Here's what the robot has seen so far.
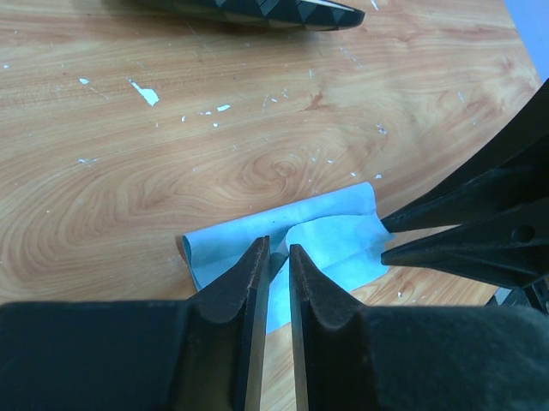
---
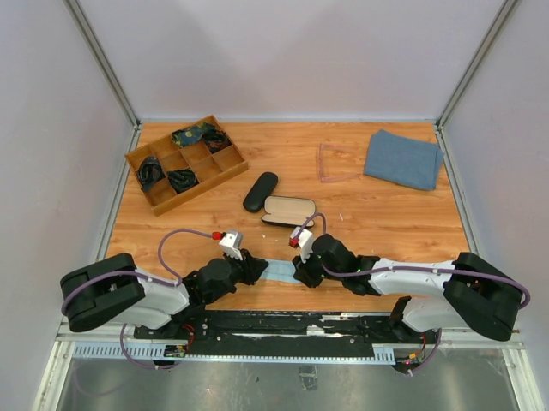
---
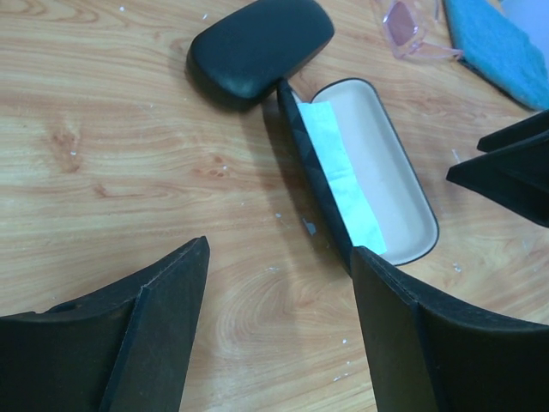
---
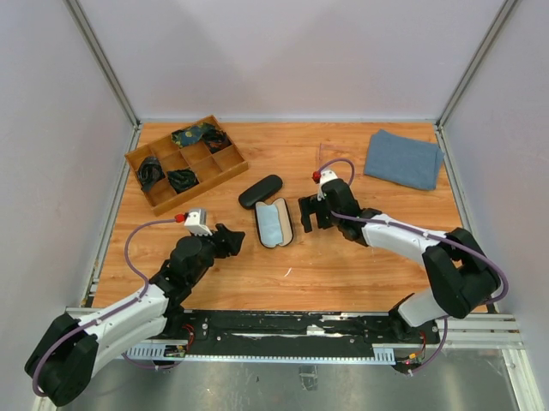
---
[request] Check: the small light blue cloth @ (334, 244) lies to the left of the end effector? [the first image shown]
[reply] No
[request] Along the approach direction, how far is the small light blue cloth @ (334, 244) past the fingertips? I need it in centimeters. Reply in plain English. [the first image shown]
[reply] Approx. 3.2 cm.
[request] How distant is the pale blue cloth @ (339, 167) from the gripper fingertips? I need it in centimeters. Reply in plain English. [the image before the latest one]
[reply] Something like 13.9 cm.
